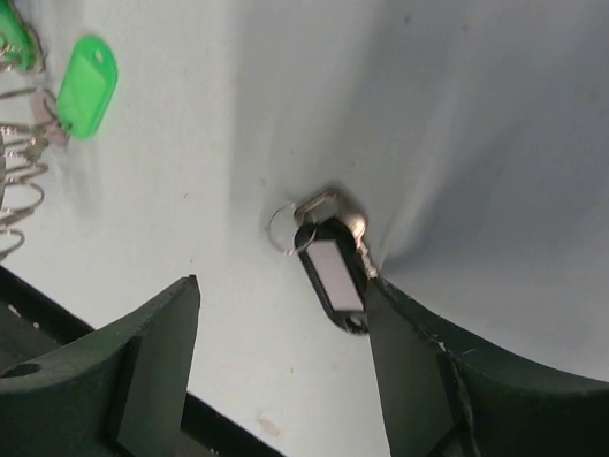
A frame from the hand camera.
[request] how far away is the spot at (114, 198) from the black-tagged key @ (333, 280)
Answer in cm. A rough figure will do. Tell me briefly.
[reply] About 12 centimetres apart.
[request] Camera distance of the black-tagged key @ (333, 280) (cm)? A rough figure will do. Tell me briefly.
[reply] It's about 17 centimetres away.
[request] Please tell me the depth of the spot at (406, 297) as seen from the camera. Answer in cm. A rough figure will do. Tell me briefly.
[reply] It's 12 centimetres away.
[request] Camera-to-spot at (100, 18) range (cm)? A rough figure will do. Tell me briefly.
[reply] 17 centimetres.
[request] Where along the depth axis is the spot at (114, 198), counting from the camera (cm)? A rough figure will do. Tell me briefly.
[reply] I'd say 21 centimetres.
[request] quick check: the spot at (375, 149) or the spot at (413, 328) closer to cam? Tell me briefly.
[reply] The spot at (413, 328), I think.
